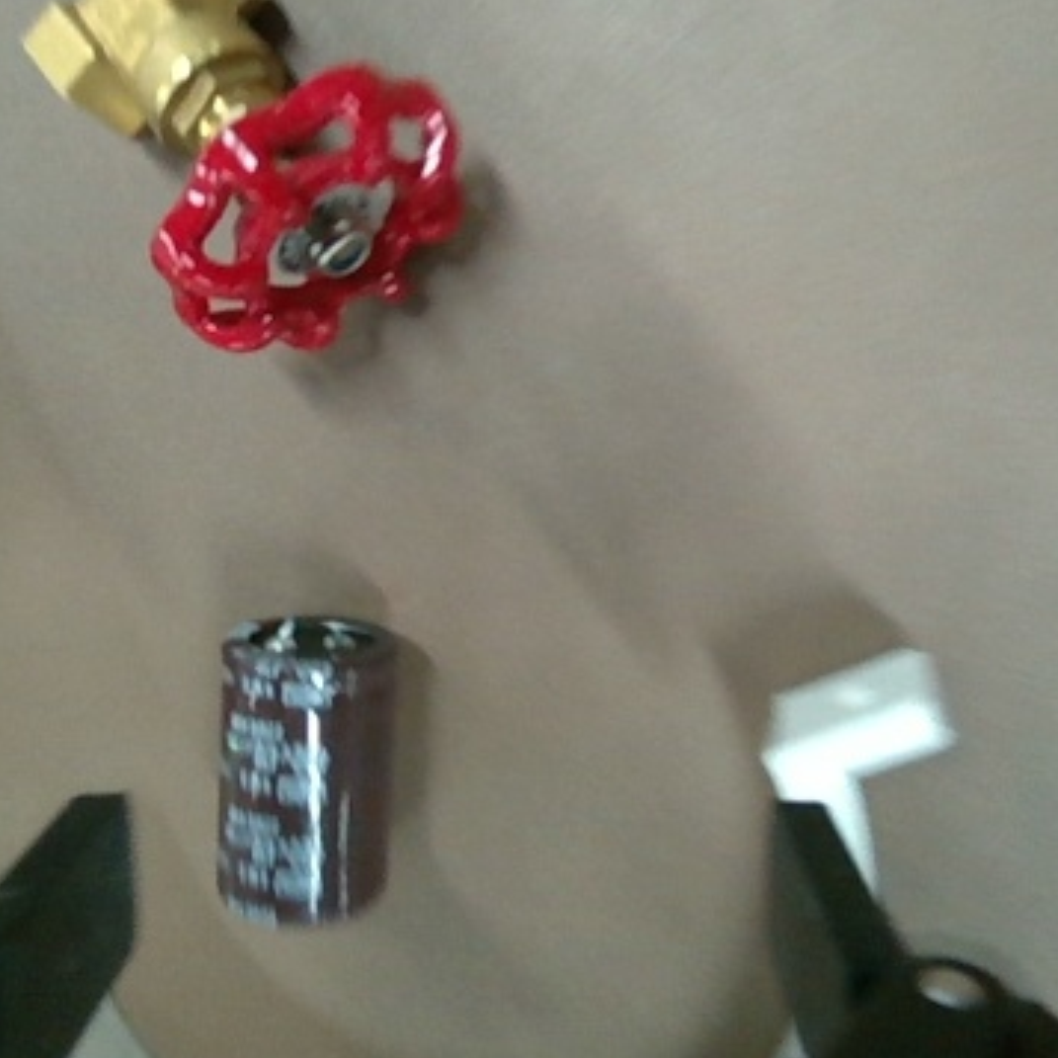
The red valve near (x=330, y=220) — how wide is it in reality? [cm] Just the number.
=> 4.7
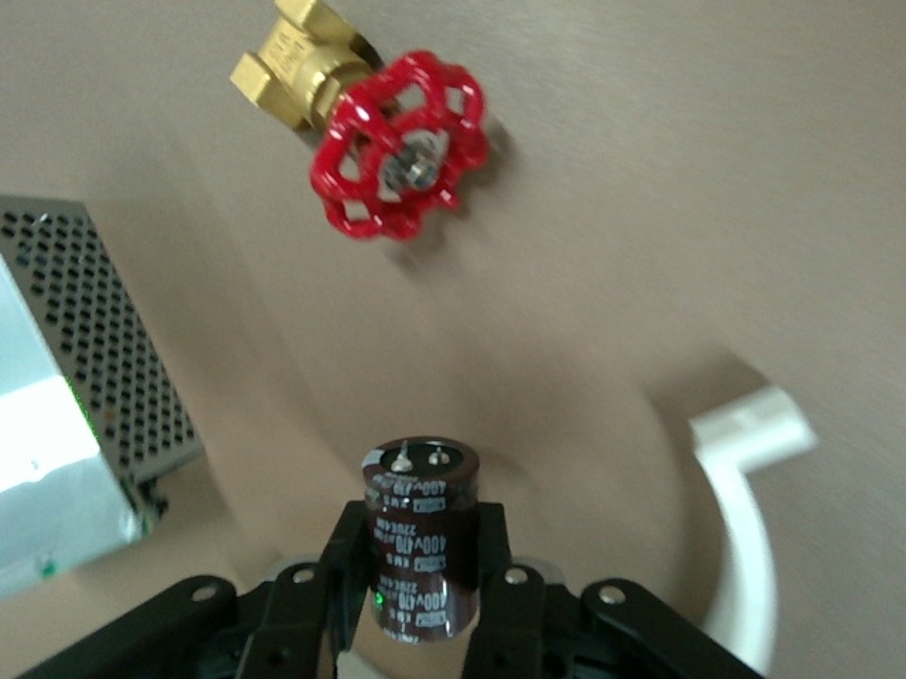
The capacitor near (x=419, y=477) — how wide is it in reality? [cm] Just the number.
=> 2.6
